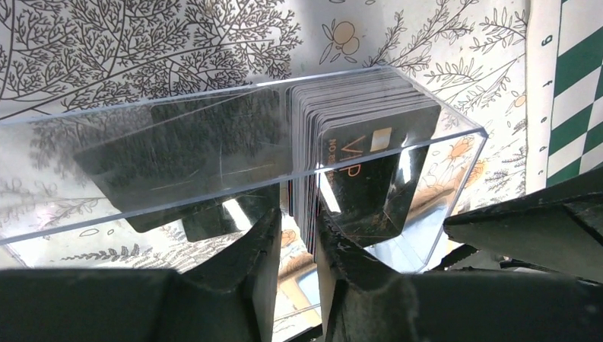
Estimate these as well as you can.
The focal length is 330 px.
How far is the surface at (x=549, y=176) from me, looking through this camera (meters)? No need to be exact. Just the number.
0.30
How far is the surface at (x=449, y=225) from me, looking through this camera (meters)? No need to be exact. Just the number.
0.15
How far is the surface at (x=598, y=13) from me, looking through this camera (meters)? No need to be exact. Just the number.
0.19
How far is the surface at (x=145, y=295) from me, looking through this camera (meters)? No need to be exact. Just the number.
0.03
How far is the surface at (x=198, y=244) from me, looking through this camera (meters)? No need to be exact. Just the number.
0.20
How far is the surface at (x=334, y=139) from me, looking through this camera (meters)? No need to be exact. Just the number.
0.13
